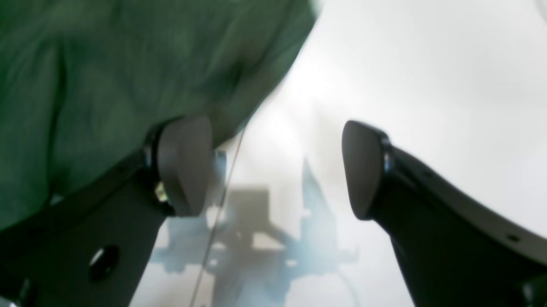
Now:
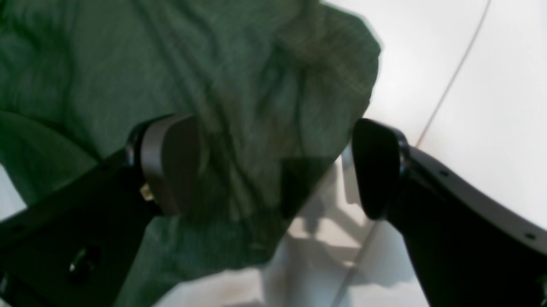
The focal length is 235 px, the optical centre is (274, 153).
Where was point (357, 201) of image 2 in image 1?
[219, 149]
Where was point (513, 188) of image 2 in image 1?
[314, 123]
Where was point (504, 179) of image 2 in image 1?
[308, 118]
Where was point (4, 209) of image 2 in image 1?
out of view
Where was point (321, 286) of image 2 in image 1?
[202, 223]
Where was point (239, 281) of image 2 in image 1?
hidden
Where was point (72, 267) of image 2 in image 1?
on the gripper
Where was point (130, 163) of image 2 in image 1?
on the gripper
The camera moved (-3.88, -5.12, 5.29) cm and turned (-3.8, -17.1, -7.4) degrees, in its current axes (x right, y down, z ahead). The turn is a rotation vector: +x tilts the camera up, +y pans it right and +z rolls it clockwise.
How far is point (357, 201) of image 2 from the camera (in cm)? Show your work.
In image 1: (219, 149)
Lens distortion: small
With the camera's turn undone = (219, 149) rotated by (3.8, 17.1, 7.4) degrees = (292, 131)
Shift in y = 131 - 201 = -70 px
Pixels from centre = 131 - 153 = -22 px
Depth = (focal length * move down - pixels from centre * move ahead) / shift = (235 * (-5.12) - (-22) * 5.29) / (-70) = (-1203.2 - (-116.38)) / (-70) = -1086.82 / (-70) = 15.5 cm
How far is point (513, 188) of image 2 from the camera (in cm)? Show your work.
In image 1: (314, 123)
Lens distortion: small
With the camera's turn undone = (314, 123) rotated by (3.8, 17.1, 7.4) degrees = (398, 114)
Shift in x = 398 - 513 = -115 px
Pixels from centre = 398 - 274 = 124 px
Depth = (focal length * move right - pixels from centre * move ahead) / shift = (235 * (-3.88) - 124 * 5.29) / (-115) = (-911.8 - 655.96) / (-115) = -1567.76 / (-115) = 13.6 cm
